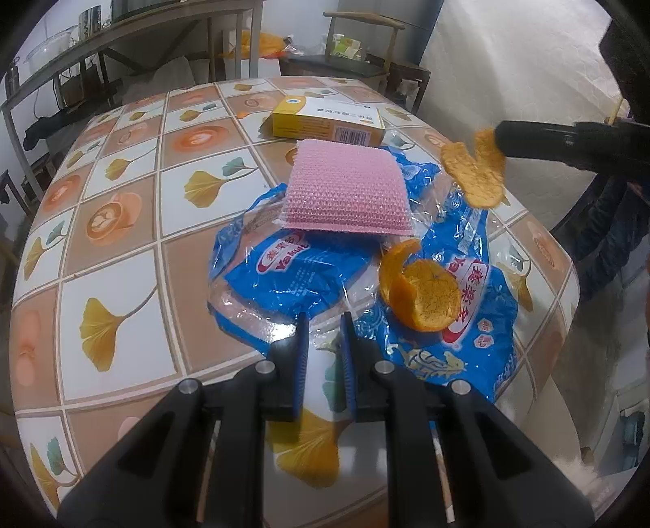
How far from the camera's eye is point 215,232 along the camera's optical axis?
0.158 metres

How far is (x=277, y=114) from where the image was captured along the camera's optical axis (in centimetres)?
21.8

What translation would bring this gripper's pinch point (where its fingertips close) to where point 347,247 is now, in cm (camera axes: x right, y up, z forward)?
(1.3, 4.2, 2.6)

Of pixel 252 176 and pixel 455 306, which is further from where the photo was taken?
pixel 252 176

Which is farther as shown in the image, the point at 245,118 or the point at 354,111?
the point at 245,118

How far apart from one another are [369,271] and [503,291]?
0.335ft

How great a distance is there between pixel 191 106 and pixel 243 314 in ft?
1.177

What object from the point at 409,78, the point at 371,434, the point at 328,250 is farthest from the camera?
the point at 409,78

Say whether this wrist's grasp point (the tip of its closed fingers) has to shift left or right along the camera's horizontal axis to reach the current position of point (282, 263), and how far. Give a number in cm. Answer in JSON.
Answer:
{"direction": "left", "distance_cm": 2.5}

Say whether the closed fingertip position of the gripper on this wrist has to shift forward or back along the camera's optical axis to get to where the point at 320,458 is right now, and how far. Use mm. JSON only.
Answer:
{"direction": "back", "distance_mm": 41}

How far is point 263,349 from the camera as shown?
4.68 inches

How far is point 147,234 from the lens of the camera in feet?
0.486

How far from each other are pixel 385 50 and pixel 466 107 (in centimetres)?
74.0

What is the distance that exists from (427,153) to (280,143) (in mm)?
175

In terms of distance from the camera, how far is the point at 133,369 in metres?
0.096

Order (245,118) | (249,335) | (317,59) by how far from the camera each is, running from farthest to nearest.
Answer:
(317,59) → (245,118) → (249,335)

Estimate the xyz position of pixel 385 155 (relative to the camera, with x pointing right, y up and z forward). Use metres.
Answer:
(0.048, 0.085, 0.187)

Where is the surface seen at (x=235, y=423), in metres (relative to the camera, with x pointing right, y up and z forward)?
(-0.024, -0.044, 0.053)

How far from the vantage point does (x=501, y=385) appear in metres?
0.118

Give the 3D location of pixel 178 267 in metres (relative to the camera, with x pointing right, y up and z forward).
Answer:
(-0.093, -0.005, 0.138)

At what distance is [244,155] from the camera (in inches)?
8.52

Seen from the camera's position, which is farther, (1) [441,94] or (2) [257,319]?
(1) [441,94]

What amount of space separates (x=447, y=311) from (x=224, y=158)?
0.732ft

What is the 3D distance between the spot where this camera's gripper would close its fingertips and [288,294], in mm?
26

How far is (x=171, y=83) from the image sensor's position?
2.782ft

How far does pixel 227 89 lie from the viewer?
1.126 feet

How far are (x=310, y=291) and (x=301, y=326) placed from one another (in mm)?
32
